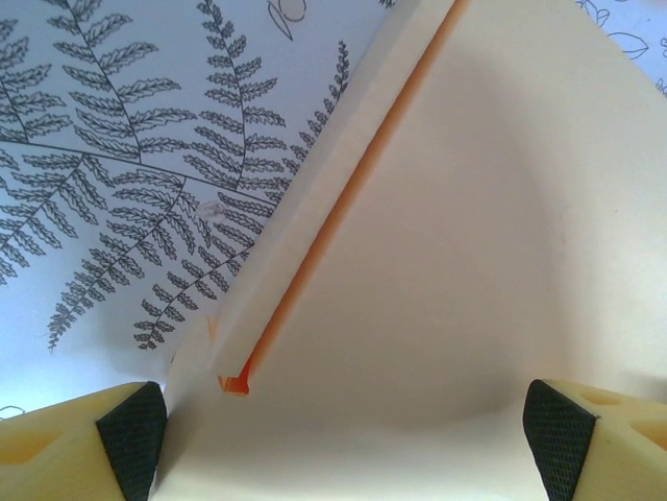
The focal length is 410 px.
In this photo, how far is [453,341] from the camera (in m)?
0.11

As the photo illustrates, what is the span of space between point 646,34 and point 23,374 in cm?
21.7

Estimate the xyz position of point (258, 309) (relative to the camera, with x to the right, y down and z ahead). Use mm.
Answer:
(-18, 14, 96)

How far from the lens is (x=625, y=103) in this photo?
0.412ft

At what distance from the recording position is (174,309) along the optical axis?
11.3cm

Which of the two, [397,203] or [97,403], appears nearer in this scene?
[97,403]

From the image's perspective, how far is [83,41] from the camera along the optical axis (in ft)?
0.31

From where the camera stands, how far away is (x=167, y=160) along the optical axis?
0.10 meters

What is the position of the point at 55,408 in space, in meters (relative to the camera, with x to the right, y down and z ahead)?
(-0.052, 0.029, 0.074)

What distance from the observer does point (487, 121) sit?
107 millimetres

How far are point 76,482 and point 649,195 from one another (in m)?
0.17

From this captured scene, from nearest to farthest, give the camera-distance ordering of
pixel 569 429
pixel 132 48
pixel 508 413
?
pixel 569 429 → pixel 132 48 → pixel 508 413

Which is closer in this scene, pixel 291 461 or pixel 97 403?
pixel 97 403

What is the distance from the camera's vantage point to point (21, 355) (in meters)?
0.10

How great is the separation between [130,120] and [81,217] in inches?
1.09

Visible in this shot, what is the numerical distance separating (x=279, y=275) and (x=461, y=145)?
0.06 m

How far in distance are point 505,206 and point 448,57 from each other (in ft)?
0.14

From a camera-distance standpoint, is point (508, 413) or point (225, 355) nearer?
point (225, 355)

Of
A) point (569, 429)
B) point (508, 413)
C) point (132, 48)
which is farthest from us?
point (508, 413)

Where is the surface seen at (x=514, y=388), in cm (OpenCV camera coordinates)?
(5.3, 4.1, 12.0)

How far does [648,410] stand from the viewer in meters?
0.07

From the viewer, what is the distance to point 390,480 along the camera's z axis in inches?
4.39

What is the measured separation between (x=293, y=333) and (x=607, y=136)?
0.11 meters
